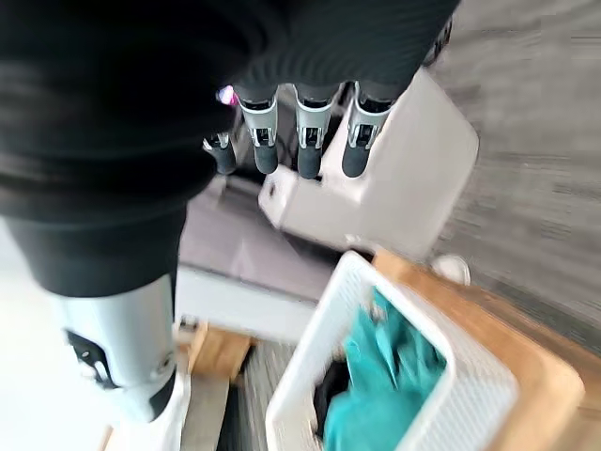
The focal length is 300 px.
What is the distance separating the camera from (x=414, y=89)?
0.847 metres

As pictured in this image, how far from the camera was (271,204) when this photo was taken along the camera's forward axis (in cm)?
98.2

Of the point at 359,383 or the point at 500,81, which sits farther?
the point at 500,81

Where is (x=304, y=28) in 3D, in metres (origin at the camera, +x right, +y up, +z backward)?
(0.004, 0.045, -0.064)

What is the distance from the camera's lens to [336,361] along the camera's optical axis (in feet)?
1.726

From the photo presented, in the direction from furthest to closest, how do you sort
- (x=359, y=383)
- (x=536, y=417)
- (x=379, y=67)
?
1. (x=359, y=383)
2. (x=536, y=417)
3. (x=379, y=67)

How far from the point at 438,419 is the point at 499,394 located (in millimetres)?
77

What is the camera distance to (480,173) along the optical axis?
0.955 m

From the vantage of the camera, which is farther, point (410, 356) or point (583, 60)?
point (583, 60)

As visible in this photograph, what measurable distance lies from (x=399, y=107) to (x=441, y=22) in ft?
2.875

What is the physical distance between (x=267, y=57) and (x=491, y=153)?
1137 mm

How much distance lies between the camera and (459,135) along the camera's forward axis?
921 mm

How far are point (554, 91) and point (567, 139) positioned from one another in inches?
6.88

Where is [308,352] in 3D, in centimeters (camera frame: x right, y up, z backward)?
(4.5, -21.3, -55.8)

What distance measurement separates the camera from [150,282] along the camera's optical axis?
7.0 centimetres

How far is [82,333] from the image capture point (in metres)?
0.067

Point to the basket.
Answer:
(371,422)

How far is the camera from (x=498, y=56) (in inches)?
41.68
